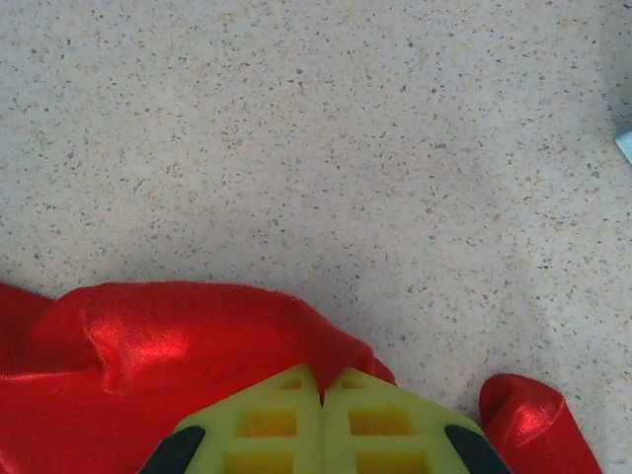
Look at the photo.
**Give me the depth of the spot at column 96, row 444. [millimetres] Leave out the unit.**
230

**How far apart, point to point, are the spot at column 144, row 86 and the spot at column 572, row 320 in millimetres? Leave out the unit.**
326

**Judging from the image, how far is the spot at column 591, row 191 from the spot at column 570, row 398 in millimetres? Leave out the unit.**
132

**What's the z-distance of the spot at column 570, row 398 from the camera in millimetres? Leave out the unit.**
238

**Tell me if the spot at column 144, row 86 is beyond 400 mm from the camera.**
no

